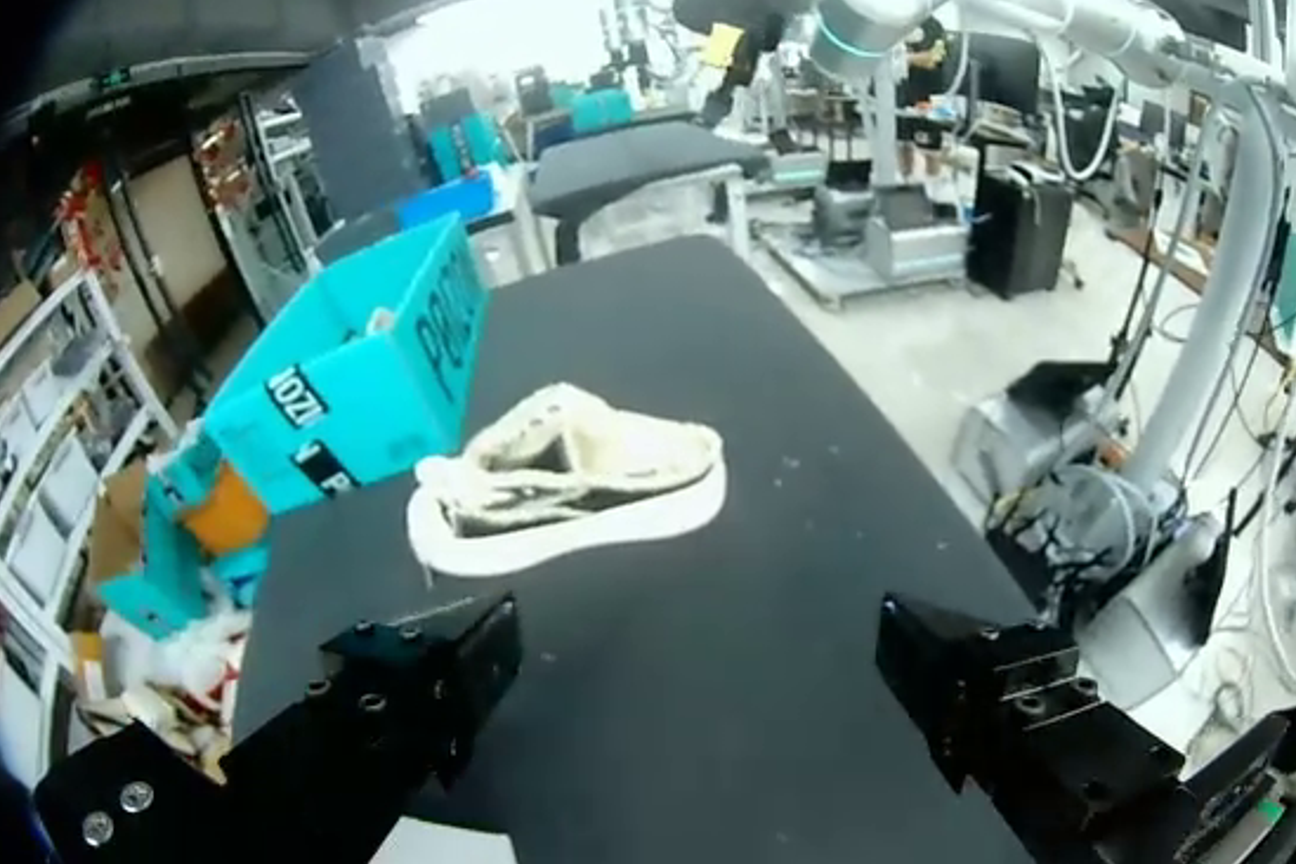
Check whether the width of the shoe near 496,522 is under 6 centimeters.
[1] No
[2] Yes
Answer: 1
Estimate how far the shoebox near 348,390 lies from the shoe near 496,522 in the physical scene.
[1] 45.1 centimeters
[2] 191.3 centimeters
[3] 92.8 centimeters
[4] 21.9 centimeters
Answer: 4
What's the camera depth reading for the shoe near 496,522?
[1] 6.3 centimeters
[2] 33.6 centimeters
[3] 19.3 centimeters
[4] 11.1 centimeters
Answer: 2
